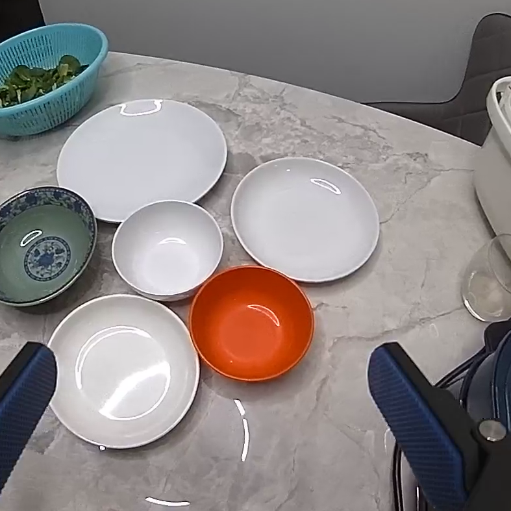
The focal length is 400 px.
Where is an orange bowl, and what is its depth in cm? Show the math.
Position in the image: (252, 323)
Endpoints: (188, 324), (314, 324)
Size in pixels = 314 - 188 = 126 px
Actual size ~ 11.4 cm
Depth = focal length * actual size / size in pixels = 400 * 11.4 / 126 = 36.2 cm
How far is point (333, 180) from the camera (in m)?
0.49
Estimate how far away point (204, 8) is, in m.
0.96
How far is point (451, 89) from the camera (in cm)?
87.0
